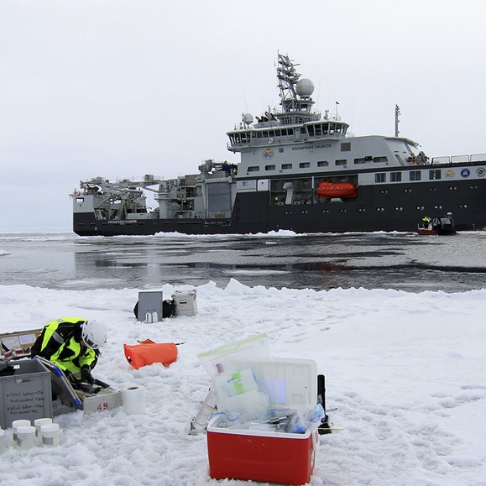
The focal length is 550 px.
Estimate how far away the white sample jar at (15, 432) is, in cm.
351.6
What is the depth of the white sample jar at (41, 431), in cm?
355.9
